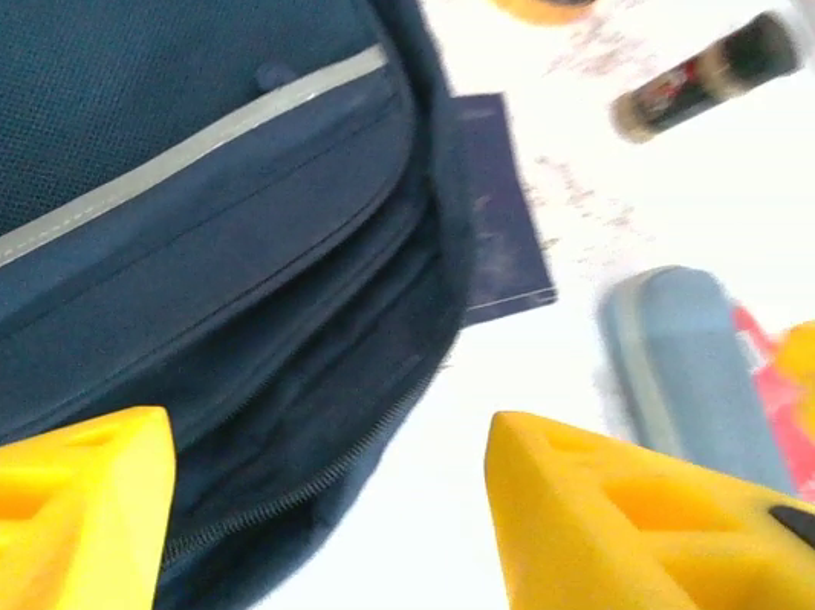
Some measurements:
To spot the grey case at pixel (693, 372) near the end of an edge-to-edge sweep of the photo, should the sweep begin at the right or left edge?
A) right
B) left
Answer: B)
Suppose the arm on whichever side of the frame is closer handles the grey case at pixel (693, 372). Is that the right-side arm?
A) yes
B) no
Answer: A)
